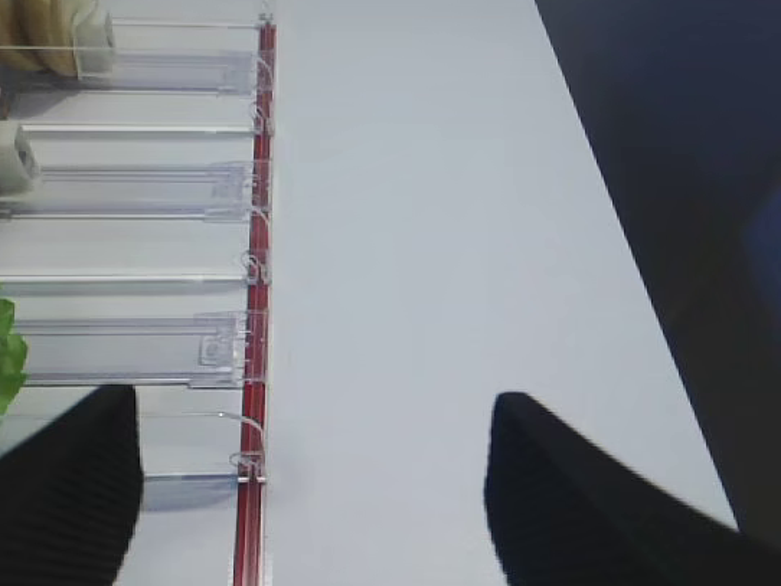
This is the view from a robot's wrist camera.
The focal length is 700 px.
How far are the tips of the gripper jaws from the red strip at (254,389)?
About 0.154 meters.
